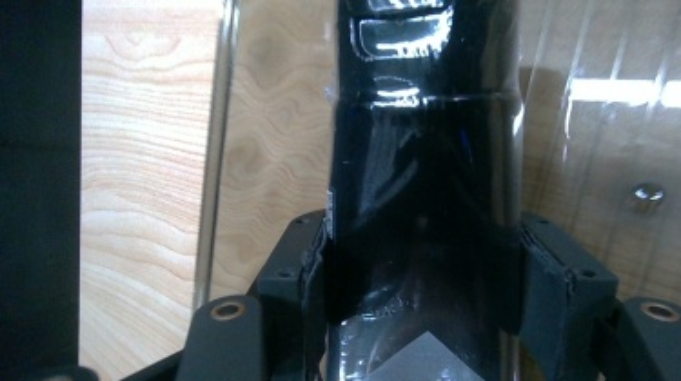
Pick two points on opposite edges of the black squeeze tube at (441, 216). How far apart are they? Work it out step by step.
Real span ≈ 4.0 cm
Edge pixels: (328, 215), (518, 217)
Apparent span = √((518 - 328)² + (217 - 215)²) = 190 px
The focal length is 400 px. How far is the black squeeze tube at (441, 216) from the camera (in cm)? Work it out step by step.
Depth = focal length × real span / apparent span = 400 × 4.0 / 190 = 8.4 cm
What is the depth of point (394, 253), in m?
0.080
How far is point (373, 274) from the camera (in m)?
0.081
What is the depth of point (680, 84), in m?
0.099
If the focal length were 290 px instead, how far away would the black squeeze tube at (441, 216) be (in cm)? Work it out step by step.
Depth = focal length × real span / apparent span = 290 × 4.0 / 190 = 6.1 cm
